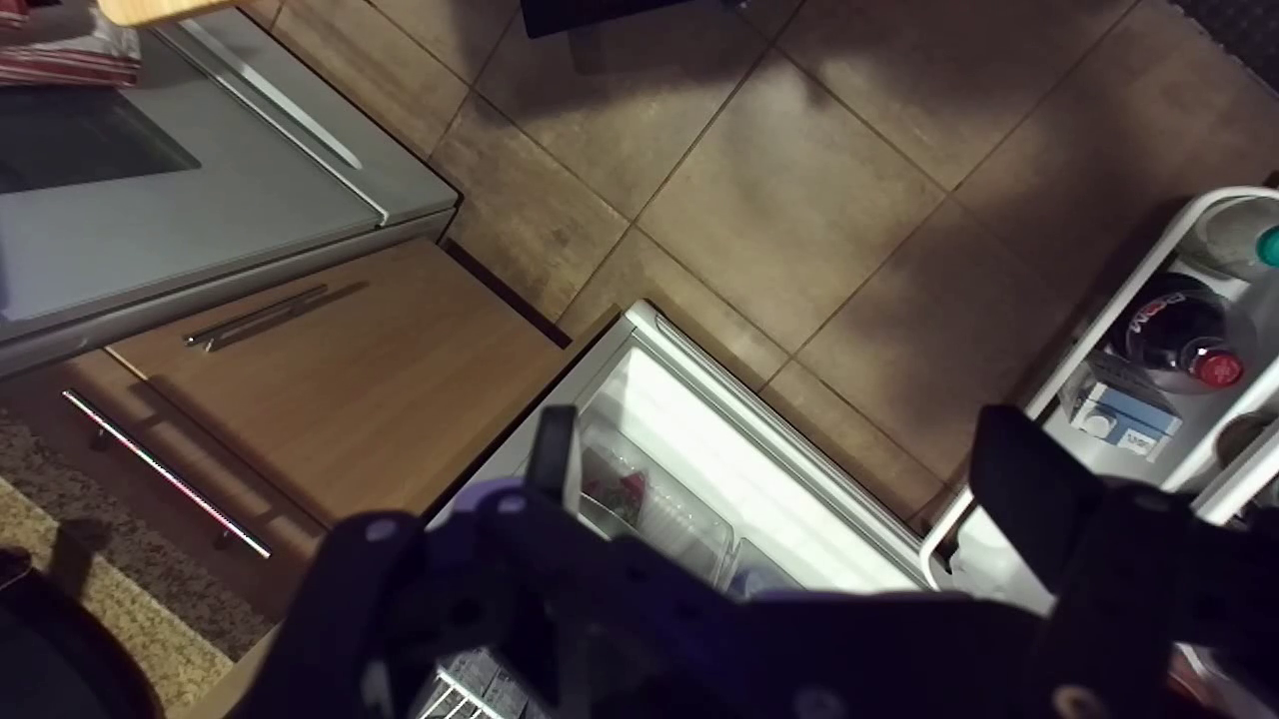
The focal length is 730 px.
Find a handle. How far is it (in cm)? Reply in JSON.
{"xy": [73, 395], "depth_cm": 59.6}
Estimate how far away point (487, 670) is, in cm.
99.2
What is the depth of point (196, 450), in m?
0.643
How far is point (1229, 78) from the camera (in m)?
0.970
